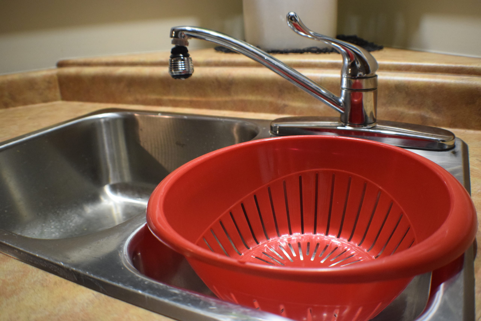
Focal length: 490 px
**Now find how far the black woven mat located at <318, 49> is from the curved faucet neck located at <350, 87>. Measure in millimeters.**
I'd say 284 mm.

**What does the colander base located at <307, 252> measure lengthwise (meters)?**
Estimated 0.129 m.

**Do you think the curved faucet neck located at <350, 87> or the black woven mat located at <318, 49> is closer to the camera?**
The curved faucet neck, it seems.

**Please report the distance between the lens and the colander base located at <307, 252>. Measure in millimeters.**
Approximately 495 mm.

